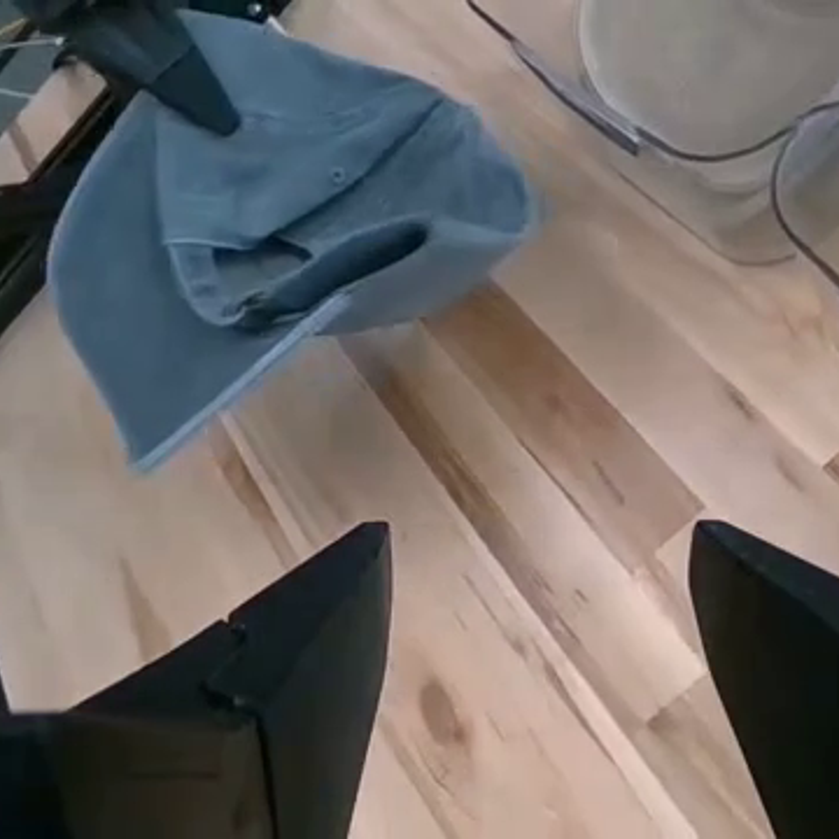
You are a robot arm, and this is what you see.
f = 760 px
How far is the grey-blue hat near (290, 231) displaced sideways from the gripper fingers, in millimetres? Estimate: 102 millimetres to the left.
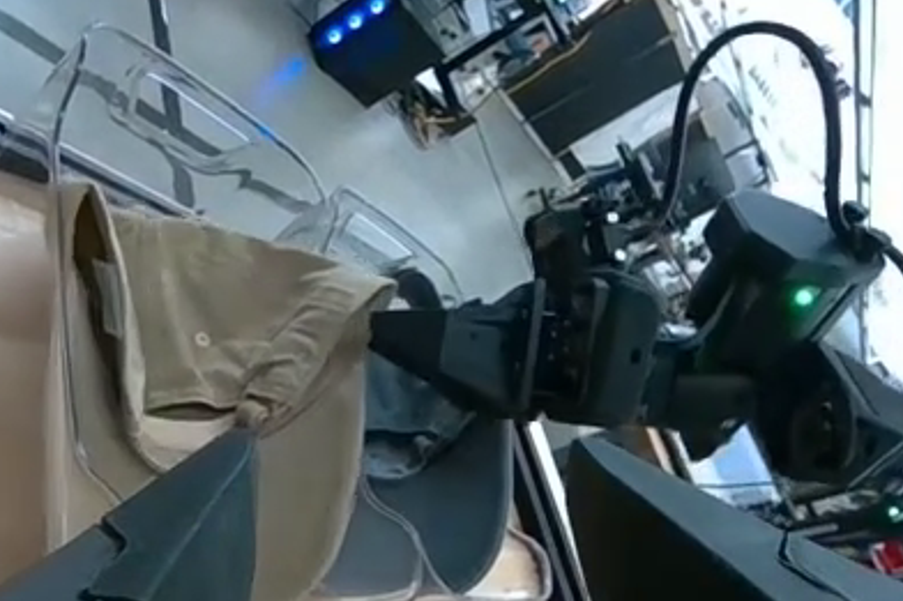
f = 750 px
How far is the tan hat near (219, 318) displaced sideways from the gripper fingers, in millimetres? Estimate: 94 millimetres to the left.
